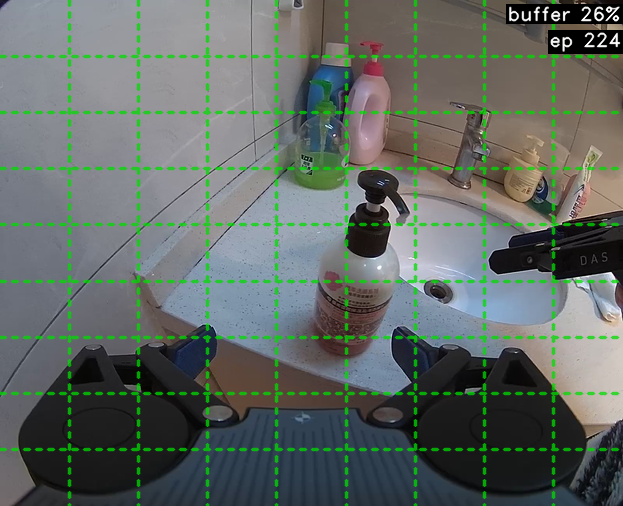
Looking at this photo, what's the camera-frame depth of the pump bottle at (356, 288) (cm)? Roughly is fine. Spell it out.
eighteen centimetres
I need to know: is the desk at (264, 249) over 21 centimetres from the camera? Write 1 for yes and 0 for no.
1
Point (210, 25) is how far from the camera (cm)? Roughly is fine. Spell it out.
twenty-one centimetres
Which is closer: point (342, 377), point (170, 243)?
point (342, 377)
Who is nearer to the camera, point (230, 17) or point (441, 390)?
point (441, 390)
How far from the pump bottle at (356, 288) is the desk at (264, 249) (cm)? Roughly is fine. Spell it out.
eighteen centimetres
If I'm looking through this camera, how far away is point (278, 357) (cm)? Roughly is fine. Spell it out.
twenty-four centimetres
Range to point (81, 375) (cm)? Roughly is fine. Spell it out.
seven centimetres
